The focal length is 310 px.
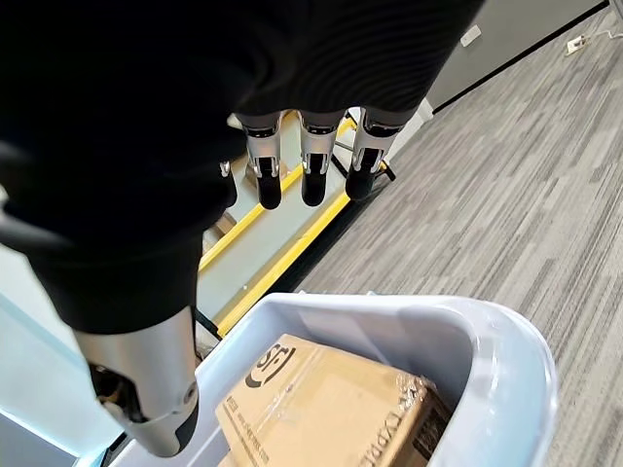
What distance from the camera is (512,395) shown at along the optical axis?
118 millimetres

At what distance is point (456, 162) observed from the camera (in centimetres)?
148.1

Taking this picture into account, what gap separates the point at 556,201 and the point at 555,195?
0.04 metres

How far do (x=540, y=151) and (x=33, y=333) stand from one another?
2.27m

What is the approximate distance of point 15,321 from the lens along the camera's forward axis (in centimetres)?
145.0

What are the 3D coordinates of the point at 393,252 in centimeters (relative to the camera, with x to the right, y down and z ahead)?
(38.9, 0.9, 124.4)

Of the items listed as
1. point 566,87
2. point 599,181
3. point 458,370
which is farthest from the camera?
point 566,87

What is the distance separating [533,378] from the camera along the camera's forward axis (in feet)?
0.39

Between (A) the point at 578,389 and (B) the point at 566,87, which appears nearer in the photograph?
(A) the point at 578,389

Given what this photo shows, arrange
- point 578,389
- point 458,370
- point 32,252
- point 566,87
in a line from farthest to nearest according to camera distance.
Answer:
point 566,87
point 578,389
point 458,370
point 32,252

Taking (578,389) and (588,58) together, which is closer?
(578,389)

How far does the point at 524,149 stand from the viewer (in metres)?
1.13

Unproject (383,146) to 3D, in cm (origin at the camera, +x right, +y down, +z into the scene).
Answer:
(4.0, -4.8, 14.3)

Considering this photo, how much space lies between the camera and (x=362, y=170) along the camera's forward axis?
0.16 meters

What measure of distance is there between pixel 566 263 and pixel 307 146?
30.83 inches

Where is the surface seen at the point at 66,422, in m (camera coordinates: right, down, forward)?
(-1.172, 0.874, 1.564)

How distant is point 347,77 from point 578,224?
0.93 meters

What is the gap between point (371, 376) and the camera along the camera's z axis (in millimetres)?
236

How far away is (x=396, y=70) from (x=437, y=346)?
0.17 metres

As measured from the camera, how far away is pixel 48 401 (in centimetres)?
152.2

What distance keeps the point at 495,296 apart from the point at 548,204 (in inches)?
13.08

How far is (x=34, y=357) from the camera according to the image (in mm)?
1490
